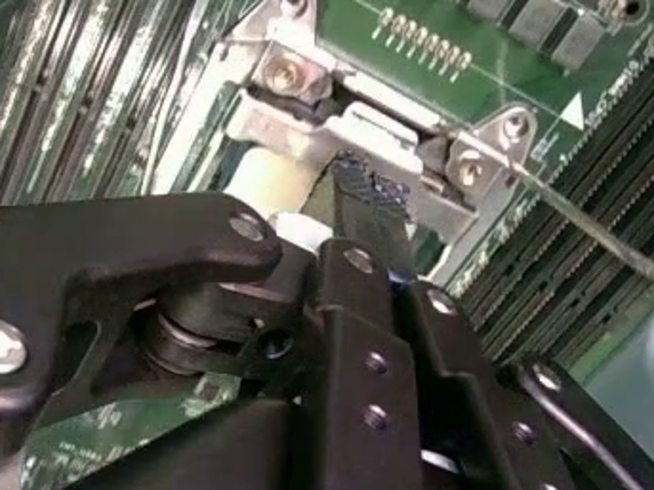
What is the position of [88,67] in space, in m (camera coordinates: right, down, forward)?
(-0.050, -0.037, 0.157)

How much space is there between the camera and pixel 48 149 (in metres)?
0.166

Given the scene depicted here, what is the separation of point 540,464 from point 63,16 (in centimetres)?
12.3

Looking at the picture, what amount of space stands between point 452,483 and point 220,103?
0.330ft

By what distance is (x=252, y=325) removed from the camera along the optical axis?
11.1cm

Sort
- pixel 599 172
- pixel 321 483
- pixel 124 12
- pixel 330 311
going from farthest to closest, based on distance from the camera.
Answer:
pixel 599 172 → pixel 124 12 → pixel 330 311 → pixel 321 483

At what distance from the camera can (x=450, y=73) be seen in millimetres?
163

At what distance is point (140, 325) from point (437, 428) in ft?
0.145

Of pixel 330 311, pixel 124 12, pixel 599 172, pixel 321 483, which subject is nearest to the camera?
pixel 321 483

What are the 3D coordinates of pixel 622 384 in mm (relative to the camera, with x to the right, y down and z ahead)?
(77, 36, 199)

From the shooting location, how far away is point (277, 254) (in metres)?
0.114

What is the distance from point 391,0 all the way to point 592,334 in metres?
0.102

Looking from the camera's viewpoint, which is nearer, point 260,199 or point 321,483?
point 321,483

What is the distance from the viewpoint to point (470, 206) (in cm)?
17.2

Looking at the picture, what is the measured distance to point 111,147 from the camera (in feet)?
0.548

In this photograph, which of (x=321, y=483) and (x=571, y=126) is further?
(x=571, y=126)

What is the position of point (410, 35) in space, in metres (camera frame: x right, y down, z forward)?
(0.017, -0.043, 0.159)

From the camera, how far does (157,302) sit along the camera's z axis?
0.352ft

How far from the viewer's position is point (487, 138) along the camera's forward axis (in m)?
0.170

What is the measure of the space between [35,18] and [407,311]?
96mm

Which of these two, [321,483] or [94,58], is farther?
[94,58]

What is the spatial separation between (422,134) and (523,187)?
0.095 feet

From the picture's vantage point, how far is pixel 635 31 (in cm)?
16.0
